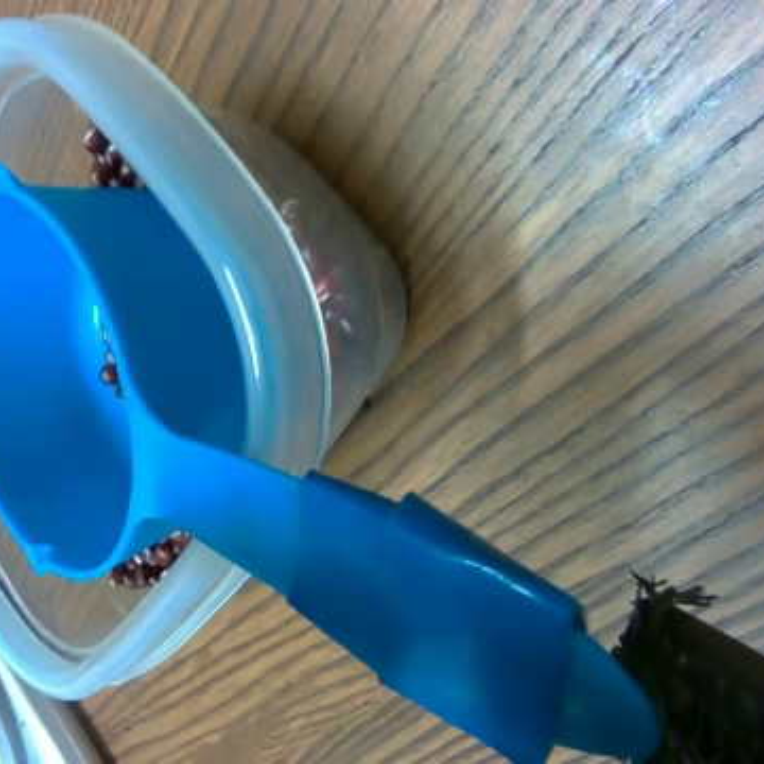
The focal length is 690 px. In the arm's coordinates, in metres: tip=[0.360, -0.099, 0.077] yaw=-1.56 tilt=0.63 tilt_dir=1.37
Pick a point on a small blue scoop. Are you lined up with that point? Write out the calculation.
Small blue scoop: pixel (26, 306)
Spot straight below the gripper: (525, 439)
Offset right in the image ~ -0.114 m
Offset up in the image ~ 0.026 m
Image right, in the arm's axes = (cos(yaw), sin(yaw)) = (cos(-1.56), sin(-1.56)) = (0.011, -1.000)
Image up, in the arm's axes = (-sin(yaw), cos(yaw)) = (1.000, 0.011)
Move = offset right * image right + offset up * image up = -0.114 * (0.011, -1.000) + 0.026 * (1.000, 0.011) = (0.025, 0.114) m
Target = tip + move = (0.360, -0.099) + (0.025, 0.114) = (0.385, 0.015) m
Distance to move = sqrt(0.025**2 + 0.114**2) = 0.117 m
Lined up (within 0.02 m)? 0.117 >= 0.02, so no
